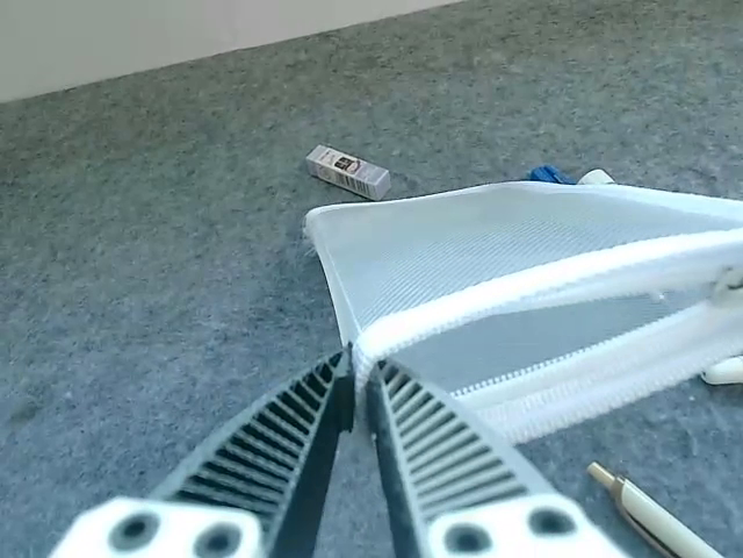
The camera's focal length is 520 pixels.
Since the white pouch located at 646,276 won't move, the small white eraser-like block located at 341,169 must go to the right in the image to meet it.
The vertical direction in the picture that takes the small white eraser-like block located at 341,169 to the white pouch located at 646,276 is down.
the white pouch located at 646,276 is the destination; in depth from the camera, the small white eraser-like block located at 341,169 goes closer
